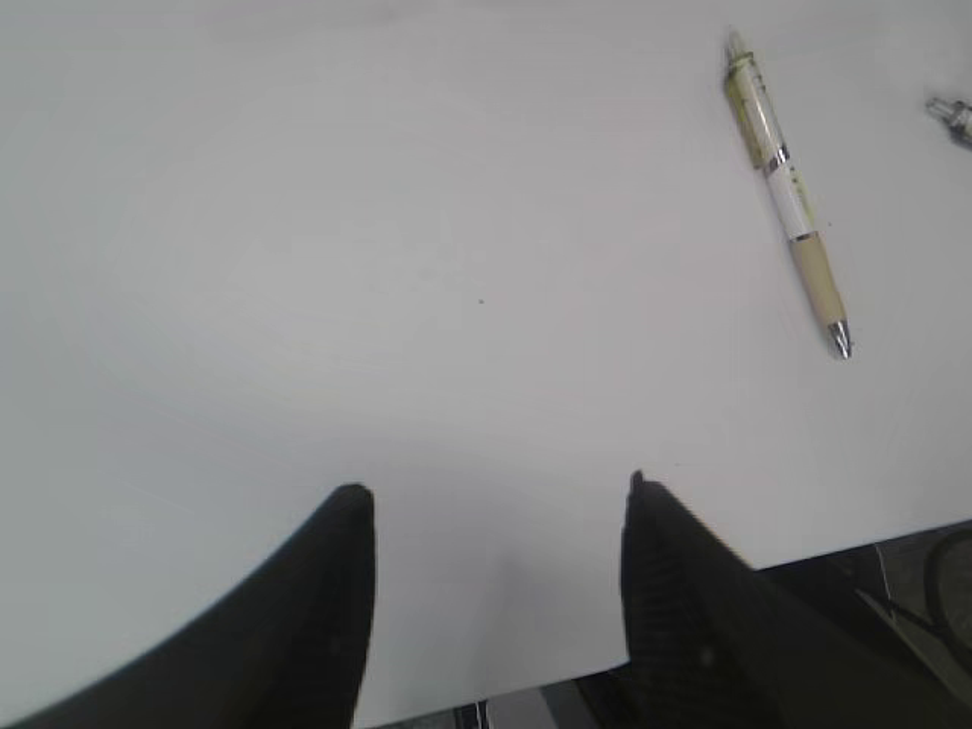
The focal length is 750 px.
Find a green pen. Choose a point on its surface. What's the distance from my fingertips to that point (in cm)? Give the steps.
Where the fingertips would meet: pixel (500, 536), depth ≈ 12.0 cm
Green pen: pixel (788, 189), depth ≈ 32.1 cm
Forward = object depth - fingertip depth = 32.1 - 12.0 = 20.1 cm
Right of the fingertips ≈ 12.6 cm
Down from the fingertips ≈ -9.6 cm
Total distance = sqrt(forward^2 + right^2 + down^2) = sqrt(20.1^2 + 12.6^2 + (-9.6)^2) = 25.6 cm
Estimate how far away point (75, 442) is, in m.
0.294
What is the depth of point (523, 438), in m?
0.310
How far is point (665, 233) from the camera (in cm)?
32.3
